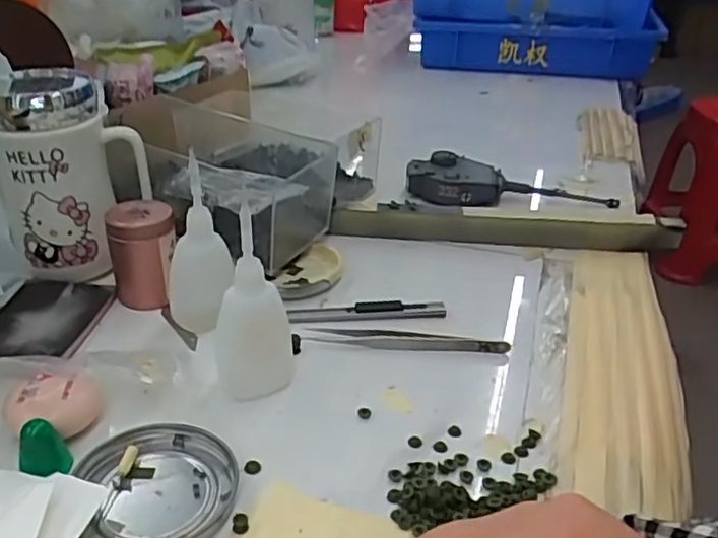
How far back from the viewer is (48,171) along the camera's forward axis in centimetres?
43.2

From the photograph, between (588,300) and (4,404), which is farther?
(588,300)

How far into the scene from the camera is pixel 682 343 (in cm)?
181.6

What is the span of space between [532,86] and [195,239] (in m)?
0.793

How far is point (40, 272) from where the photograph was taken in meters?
0.466

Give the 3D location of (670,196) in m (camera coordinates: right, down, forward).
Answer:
(1.041, -0.240, 2.326)

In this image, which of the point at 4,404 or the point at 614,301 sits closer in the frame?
the point at 4,404

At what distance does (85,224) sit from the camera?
45.9 cm

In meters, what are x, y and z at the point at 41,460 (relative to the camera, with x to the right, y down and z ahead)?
(-0.157, 0.094, 0.315)

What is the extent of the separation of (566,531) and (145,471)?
0.723 ft

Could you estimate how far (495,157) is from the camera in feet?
3.844

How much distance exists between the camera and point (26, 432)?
31.0 cm

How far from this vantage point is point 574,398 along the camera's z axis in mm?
381

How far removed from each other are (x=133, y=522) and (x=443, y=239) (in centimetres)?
34.3

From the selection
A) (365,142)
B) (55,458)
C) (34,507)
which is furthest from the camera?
(365,142)

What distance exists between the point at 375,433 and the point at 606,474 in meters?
0.116

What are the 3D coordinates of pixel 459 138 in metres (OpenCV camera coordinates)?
(0.164, -0.214, 1.124)

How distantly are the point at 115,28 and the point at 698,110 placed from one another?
1738 millimetres

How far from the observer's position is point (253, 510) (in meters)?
0.307

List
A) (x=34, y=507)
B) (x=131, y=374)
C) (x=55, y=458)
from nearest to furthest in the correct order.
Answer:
(x=34, y=507), (x=55, y=458), (x=131, y=374)

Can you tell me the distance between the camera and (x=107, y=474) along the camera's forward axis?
31.9cm

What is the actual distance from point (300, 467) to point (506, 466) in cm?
10.4

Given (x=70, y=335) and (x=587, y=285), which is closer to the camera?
(x=70, y=335)
